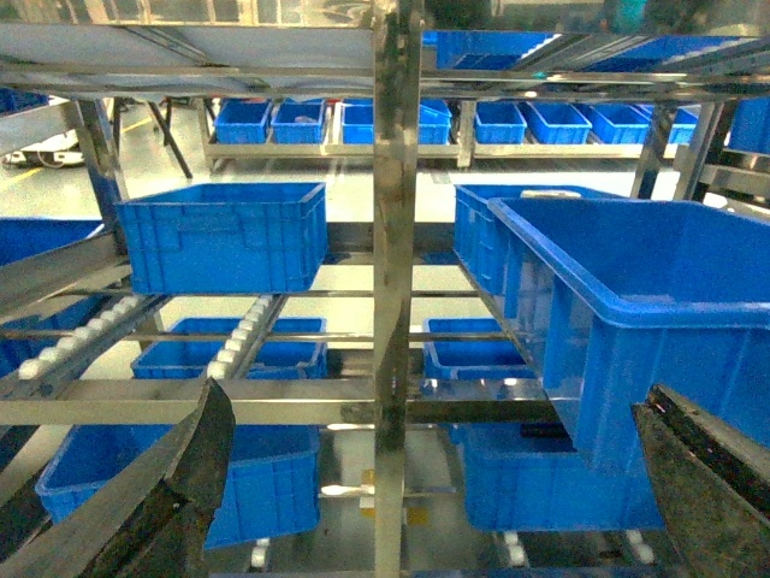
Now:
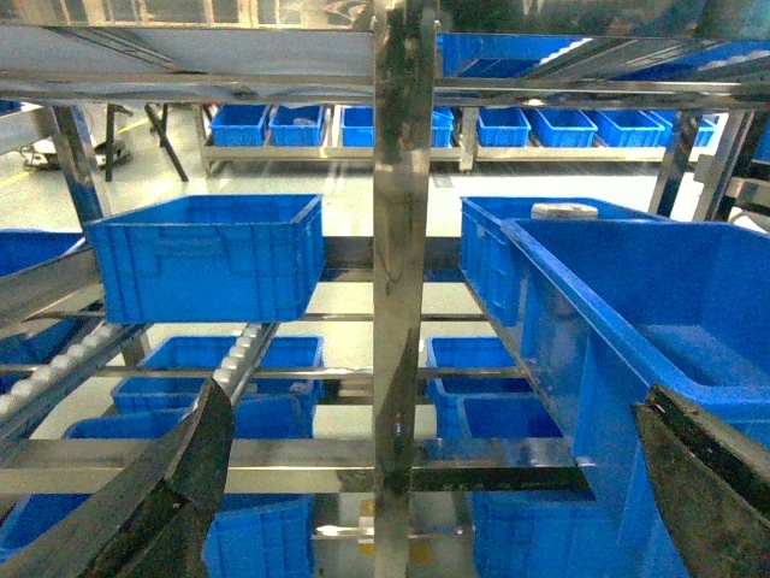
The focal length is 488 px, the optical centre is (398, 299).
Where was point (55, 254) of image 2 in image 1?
[78, 238]
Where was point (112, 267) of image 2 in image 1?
[138, 243]
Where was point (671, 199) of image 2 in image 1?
[650, 186]
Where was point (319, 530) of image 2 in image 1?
[325, 490]
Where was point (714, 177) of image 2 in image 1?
[689, 166]
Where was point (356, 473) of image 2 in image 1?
[359, 406]
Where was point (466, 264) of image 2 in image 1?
[459, 246]
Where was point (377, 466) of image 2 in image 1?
[376, 400]
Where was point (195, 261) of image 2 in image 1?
[213, 237]
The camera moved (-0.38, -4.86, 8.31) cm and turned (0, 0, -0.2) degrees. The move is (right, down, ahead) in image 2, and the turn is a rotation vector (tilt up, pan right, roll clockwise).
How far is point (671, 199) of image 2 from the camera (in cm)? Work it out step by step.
Match in image 1: (650, 186)
Lens distortion: small
Without the rotation = (650, 186) rotated by (0, 0, 0.2) degrees = (650, 187)
Parallax in x = 650 - 671 = -21 px
Pixels from centre = 650 - 398 = 252 px
Depth = (focal length · move right - pixels from centre · move ahead) / parallax = (488 · (-0.38) - 252 · 8.31) / (-21) = (-185.44 - 2094.12) / (-21) = -2279.56 / (-21) = 108.6 cm
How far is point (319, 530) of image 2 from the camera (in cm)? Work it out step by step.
Match in image 1: (325, 490)
Lens distortion: small
Without the rotation = (325, 490) rotated by (0, 0, 0.2) degrees = (324, 490)
Parallax in y = 490 - 530 = -40 px
Pixels from centre = 490 - 299 = 191 px
Depth = (focal length · move down - pixels from centre · move ahead) / parallax = (488 · (-4.86) - 191 · 8.31) / (-40) = (-2371.68 - 1587.21) / (-40) = -3958.89 / (-40) = 99.0 cm
